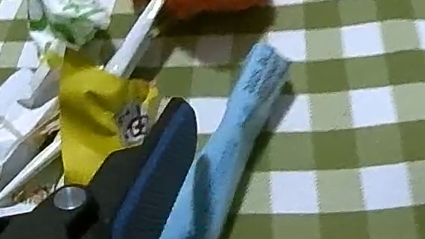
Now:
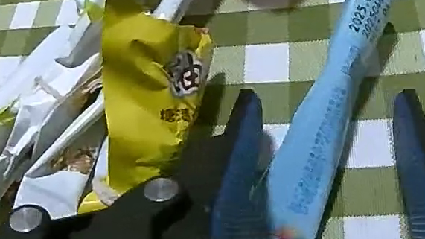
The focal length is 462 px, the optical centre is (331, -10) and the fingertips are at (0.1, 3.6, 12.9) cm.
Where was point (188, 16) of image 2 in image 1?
[138, 68]
